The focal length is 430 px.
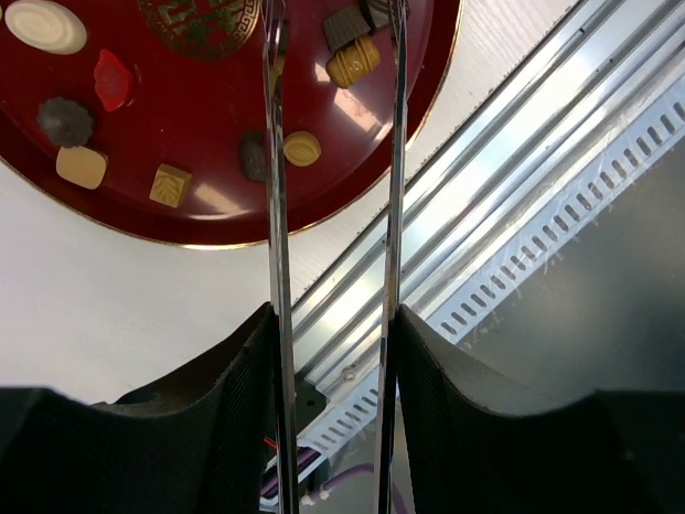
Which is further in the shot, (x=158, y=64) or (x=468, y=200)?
(x=468, y=200)

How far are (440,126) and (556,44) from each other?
0.090 metres

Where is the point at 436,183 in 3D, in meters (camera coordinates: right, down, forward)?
(0.068, -0.053, 0.312)

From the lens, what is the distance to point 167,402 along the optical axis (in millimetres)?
66

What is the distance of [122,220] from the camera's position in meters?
0.281

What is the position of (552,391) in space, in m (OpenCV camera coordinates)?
(0.198, 0.126, 0.404)

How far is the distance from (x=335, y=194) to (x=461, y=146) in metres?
0.095

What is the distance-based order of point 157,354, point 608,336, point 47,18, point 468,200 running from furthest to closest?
1. point 608,336
2. point 157,354
3. point 468,200
4. point 47,18

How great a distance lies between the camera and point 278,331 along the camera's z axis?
0.128 metres

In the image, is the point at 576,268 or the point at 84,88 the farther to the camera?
the point at 576,268

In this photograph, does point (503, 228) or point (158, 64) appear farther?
point (503, 228)

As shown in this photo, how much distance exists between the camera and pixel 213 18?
25.4cm

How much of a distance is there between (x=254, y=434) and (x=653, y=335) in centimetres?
42.1

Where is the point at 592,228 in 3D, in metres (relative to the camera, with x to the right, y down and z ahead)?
(0.197, -0.022, 0.338)

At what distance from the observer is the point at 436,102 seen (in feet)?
0.950

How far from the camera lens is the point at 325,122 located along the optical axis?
285 mm

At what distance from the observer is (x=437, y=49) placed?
10.29 inches

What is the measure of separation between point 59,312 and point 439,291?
0.966 feet

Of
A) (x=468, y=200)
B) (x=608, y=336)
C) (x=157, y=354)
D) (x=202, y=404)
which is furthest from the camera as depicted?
(x=608, y=336)

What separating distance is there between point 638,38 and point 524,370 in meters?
0.271

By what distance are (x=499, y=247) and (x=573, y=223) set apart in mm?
60

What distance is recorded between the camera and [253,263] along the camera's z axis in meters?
0.324

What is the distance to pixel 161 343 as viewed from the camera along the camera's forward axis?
13.58 inches
